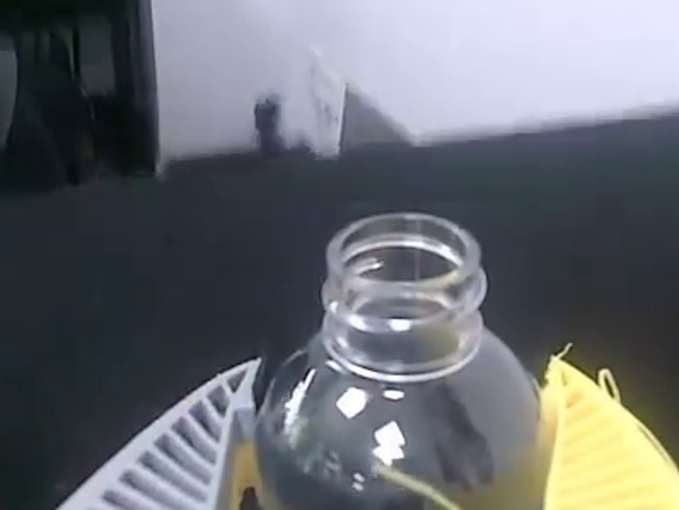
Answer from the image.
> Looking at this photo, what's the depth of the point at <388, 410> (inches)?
About 4.3 in
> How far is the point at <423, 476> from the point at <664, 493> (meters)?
About 0.032 m
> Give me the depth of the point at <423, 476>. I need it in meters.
About 0.106 m
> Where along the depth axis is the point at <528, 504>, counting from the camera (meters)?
About 0.108 m
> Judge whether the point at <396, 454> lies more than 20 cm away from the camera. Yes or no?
No
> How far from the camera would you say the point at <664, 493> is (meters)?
About 0.094 m
